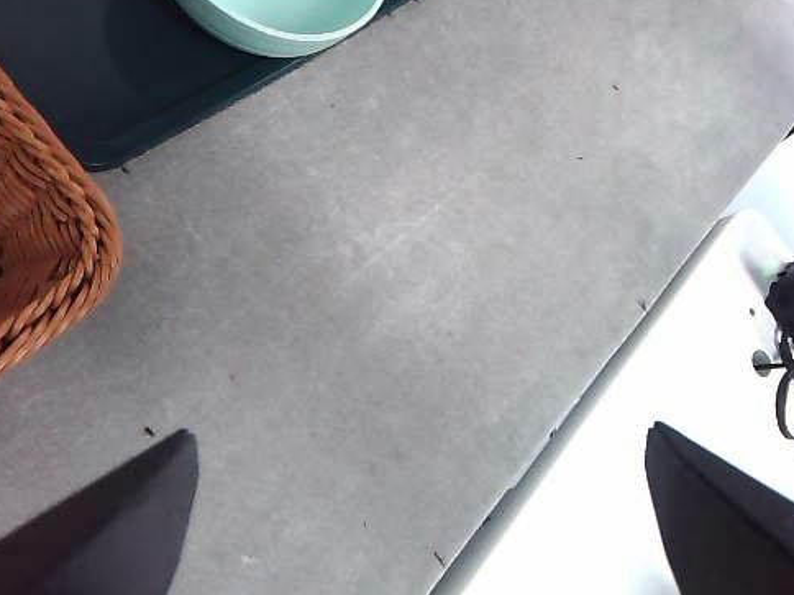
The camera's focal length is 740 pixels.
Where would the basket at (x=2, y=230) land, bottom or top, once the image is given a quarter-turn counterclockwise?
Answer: bottom
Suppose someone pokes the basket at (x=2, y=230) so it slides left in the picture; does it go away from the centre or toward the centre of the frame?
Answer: away from the centre
